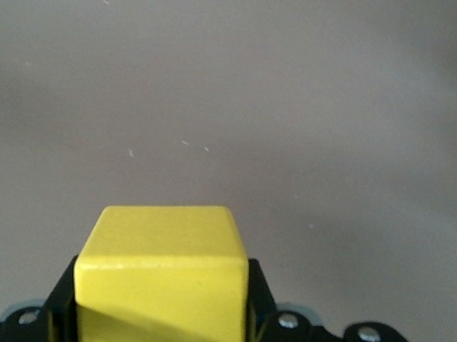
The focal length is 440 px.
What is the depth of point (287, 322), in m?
0.11
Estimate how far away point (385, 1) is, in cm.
39.1
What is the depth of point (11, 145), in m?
0.43
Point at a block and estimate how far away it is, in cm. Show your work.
Pixel: (162, 272)
Edges: (76, 299), (246, 299)
Size in pixels = 246 - 76 = 170 px
True size: about 5.1 cm
Depth = focal length * true size / size in pixels = 440 * 5.1 / 170 = 13.2 cm
